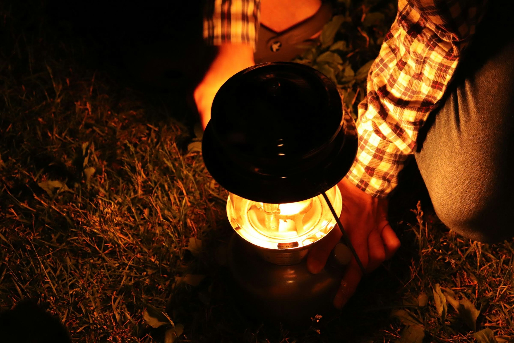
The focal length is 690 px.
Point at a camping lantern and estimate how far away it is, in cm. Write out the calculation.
Position in the image: (280, 183)
Edges: (276, 62), (284, 321)
Apparent size = √((284 - 276)² + (321 - 62)²) = 259 px
Real size ≈ 25.3 cm
Distance = focal length · real size / apparent size = 690 · 25.3 / 259 = 67.4 cm
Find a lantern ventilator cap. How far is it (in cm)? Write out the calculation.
Position in the image: (279, 134)
Edges: (203, 138), (354, 130)
Apparent size = √((354 - 203)² + (138 - 130)²) = 151 px
Real size ≈ 14.4 cm
Distance = focal length · real size / apparent size = 690 · 14.4 / 151 = 65.8 cm
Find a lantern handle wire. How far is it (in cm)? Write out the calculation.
Position in the image: (344, 234)
Edges: (323, 192), (364, 273)
Apparent size = √((364 - 323)² + (273 - 192)²) = 91 px
Real size ≈ 10.1 cm
Distance = focal length · real size / apparent size = 690 · 10.1 / 91 = 76.6 cm
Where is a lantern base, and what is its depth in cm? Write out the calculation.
Position in the image: (280, 286)
Edges: (231, 271), (335, 310)
Apparent size = √((335 - 231)² + (310 - 271)²) = 111 px
Real size ≈ 14.1 cm
Distance = focal length · real size / apparent size = 690 · 14.1 / 111 = 87.6 cm
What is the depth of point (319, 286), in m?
0.86
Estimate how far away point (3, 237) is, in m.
1.01
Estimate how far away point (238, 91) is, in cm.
65.8
